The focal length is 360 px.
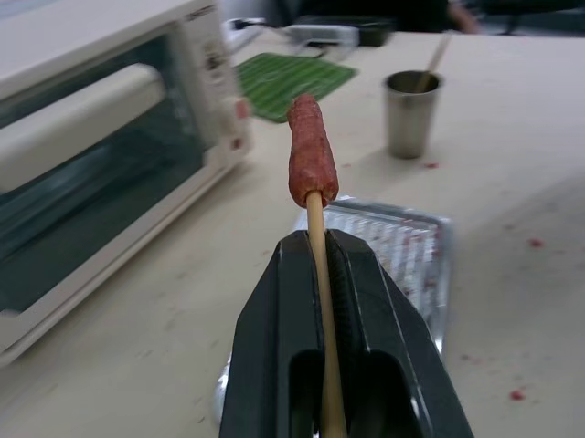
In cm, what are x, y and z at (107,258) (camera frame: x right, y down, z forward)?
(-15.3, 3.4, 30.3)

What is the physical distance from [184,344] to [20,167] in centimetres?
16.4

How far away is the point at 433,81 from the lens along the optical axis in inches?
14.89

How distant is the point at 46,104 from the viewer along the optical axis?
9.31 inches

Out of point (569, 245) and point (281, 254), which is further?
point (569, 245)

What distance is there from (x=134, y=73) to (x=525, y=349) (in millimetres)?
322

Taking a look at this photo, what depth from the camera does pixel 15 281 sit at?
0.256 m

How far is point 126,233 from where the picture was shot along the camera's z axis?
0.312 m

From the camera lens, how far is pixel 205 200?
40.4 cm

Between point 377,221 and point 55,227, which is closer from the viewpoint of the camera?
point 55,227

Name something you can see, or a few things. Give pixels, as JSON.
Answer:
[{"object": "wooden skewer", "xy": [320, 275]}]

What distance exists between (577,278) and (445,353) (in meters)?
0.124

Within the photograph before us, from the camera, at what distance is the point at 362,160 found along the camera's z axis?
0.419 metres

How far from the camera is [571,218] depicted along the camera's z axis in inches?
12.24

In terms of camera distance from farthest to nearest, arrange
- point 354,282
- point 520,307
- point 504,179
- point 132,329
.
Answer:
point 504,179, point 132,329, point 520,307, point 354,282

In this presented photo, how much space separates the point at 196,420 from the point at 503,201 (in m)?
0.320

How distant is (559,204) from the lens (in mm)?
326

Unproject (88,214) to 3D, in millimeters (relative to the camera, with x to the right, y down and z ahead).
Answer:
(-159, -3, 286)
